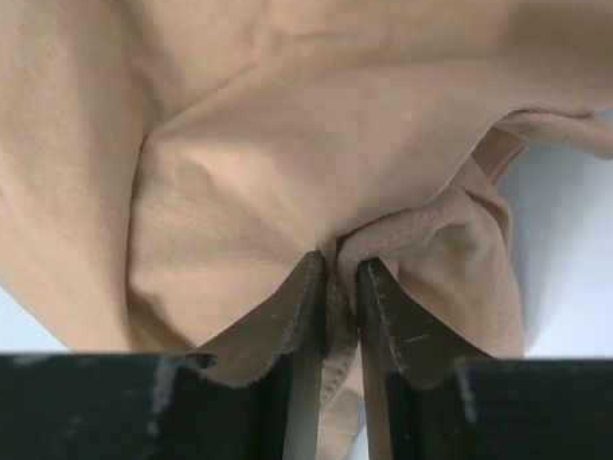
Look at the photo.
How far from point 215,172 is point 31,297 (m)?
My estimate is 0.118 m.
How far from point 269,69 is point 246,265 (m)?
My estimate is 0.066 m.
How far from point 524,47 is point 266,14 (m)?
My estimate is 0.083 m.
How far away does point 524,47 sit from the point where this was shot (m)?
0.155 m, roughly.
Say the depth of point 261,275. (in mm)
The camera is 180 mm from point 261,275.
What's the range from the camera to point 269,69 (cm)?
17.5 cm from the camera.
